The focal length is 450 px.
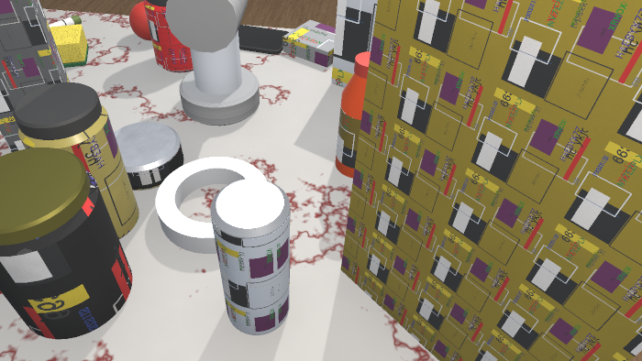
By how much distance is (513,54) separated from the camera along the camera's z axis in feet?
0.68

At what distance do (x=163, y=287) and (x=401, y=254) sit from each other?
0.21 meters

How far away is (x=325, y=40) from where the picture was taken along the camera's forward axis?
0.69m

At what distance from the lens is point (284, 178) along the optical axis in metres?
0.51

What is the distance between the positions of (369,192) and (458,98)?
0.380 feet

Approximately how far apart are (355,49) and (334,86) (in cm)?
7.0

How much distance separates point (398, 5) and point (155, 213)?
1.094ft

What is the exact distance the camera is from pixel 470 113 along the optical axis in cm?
23.7

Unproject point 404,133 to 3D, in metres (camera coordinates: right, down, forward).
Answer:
(0.051, -0.029, 0.280)

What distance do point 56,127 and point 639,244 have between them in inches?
14.35

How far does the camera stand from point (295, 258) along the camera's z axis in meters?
0.43

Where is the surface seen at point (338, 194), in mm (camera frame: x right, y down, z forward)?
(19, 15, 496)

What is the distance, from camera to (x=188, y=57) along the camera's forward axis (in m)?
0.64

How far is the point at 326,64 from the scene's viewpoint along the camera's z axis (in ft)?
2.24

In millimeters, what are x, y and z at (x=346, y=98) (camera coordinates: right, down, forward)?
(25, -83, 456)

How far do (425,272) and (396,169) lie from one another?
0.08 m

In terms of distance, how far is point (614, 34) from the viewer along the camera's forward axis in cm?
17.3

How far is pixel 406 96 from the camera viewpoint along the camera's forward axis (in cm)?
26.5
